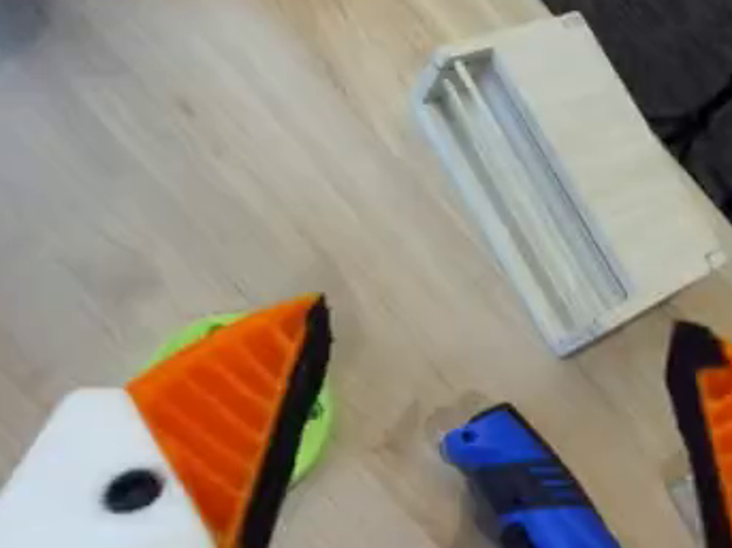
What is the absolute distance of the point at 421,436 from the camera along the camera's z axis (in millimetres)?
409

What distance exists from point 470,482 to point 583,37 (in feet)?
0.915

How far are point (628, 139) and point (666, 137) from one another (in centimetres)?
122.7

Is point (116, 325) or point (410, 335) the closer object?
point (116, 325)

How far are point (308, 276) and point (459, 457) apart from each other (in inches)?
4.92

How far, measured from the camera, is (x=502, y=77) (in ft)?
1.475

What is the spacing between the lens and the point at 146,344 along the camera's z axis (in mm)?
390

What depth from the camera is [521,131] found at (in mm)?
449

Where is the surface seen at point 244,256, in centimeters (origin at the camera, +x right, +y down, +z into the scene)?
(-6.2, -0.9, 41.9)

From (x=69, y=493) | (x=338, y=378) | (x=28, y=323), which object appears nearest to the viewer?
(x=69, y=493)

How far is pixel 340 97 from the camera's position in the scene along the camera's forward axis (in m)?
0.471

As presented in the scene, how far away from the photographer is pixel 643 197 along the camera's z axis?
0.442 meters

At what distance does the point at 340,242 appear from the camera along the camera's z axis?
0.437 metres

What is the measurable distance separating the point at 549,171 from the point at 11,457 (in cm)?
30.2

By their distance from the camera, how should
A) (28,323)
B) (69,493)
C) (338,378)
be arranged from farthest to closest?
(338,378) → (28,323) → (69,493)

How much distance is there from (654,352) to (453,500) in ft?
0.543

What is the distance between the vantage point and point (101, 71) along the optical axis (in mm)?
435

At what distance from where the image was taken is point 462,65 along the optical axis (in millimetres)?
444

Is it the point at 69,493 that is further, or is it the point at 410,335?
the point at 410,335

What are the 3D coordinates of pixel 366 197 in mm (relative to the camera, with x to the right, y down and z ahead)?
(1, -44, 452)

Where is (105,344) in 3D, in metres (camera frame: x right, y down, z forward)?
(-0.119, 0.033, 0.385)

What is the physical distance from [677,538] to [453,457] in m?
0.153

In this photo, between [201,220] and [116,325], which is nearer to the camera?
[116,325]
